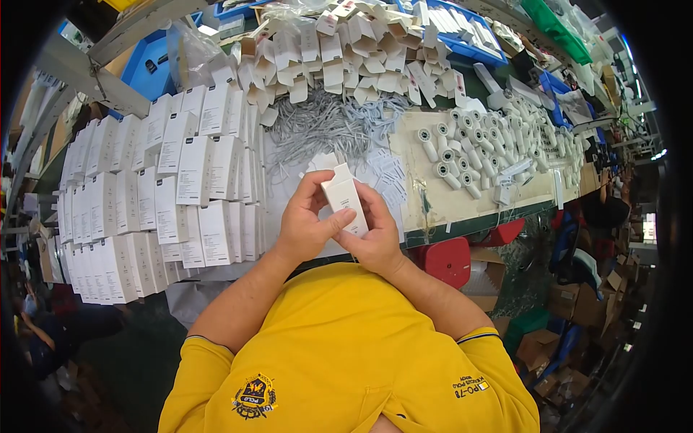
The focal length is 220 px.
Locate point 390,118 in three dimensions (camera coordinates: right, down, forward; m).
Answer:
(0.170, -0.307, 0.614)

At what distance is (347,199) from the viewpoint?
0.300 meters

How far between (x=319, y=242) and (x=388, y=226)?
0.102m

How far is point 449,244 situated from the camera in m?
0.928

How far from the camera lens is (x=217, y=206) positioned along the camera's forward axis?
36.2 centimetres

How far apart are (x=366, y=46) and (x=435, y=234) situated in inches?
23.35

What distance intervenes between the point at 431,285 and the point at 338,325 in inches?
6.79

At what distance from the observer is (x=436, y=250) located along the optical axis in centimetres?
93.1

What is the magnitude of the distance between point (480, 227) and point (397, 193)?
1.186ft

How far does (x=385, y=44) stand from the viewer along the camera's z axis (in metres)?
0.468

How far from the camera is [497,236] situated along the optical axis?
102.4 centimetres

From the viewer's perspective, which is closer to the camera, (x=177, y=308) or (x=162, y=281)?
(x=162, y=281)

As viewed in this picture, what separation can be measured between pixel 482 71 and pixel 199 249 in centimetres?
116.2

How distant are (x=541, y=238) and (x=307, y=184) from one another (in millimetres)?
2368

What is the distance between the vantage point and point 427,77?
0.572m

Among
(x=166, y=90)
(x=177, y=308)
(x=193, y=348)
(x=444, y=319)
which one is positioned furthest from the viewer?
(x=177, y=308)

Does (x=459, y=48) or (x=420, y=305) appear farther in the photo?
(x=459, y=48)

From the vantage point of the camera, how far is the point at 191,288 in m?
0.992

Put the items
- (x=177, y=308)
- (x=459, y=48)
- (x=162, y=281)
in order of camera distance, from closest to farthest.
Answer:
(x=162, y=281) → (x=459, y=48) → (x=177, y=308)

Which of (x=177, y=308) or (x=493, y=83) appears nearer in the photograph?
(x=493, y=83)

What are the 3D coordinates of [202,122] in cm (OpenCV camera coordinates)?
(-26.1, -18.9, 35.0)

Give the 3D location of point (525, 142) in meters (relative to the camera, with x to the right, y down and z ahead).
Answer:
(0.766, -0.306, 0.602)

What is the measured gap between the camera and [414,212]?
636mm
